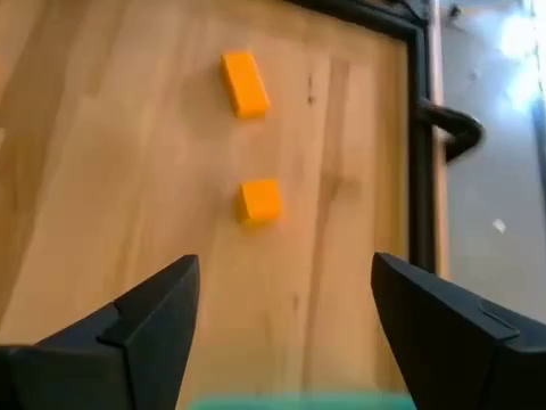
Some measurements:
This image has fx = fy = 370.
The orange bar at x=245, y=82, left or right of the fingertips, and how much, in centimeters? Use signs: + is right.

-2.0

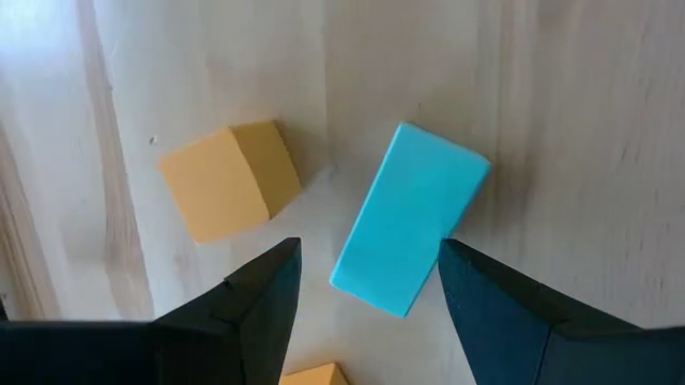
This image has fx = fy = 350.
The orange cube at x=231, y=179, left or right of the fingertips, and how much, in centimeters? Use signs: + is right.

-4.3

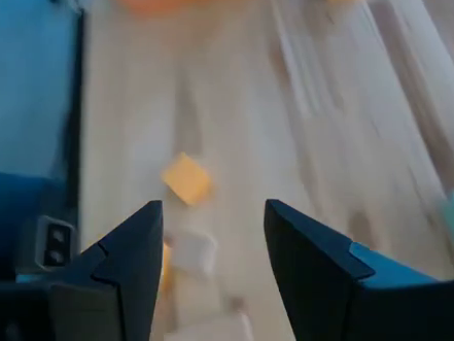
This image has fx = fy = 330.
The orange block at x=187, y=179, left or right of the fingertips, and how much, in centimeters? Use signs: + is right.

-1.0

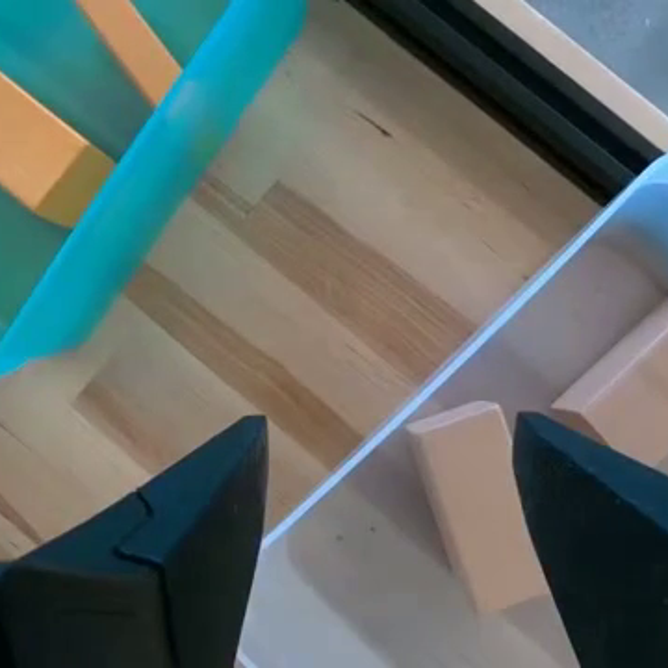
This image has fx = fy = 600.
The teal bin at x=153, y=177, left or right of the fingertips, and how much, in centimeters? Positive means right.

-6.8

